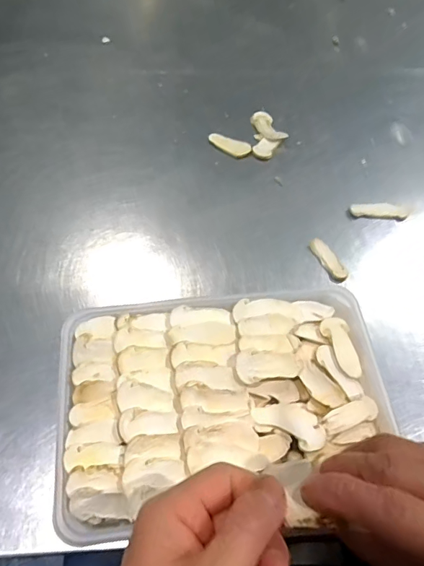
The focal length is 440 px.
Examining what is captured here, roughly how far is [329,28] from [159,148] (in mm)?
329

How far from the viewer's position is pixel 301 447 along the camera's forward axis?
0.988 feet

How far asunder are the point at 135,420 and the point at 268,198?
10.11 inches

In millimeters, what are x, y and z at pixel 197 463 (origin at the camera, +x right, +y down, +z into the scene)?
(-10, 117, 286)

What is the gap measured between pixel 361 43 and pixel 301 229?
338 millimetres

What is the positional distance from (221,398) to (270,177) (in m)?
0.249

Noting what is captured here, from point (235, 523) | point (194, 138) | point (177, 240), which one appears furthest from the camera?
point (194, 138)

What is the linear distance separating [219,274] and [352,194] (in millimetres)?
170

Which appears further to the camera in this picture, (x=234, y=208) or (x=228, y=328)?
(x=234, y=208)

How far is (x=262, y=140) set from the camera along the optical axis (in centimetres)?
47.8

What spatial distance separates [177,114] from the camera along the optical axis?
49.8cm

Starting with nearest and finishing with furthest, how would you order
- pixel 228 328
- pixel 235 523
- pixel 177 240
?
pixel 235 523 → pixel 228 328 → pixel 177 240

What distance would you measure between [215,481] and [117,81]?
0.470 meters

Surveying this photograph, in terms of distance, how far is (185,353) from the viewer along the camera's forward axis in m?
0.319

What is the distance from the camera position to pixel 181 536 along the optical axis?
196mm

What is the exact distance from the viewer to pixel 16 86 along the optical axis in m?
0.508

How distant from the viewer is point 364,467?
0.206 meters

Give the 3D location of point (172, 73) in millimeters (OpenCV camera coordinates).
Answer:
(-49, -259, 541)

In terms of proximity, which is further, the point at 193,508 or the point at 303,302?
the point at 303,302

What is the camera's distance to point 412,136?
0.488 m

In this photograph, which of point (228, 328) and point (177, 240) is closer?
point (228, 328)

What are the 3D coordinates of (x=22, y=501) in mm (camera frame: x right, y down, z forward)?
(-129, 149, 299)

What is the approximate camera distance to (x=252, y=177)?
1.501 feet
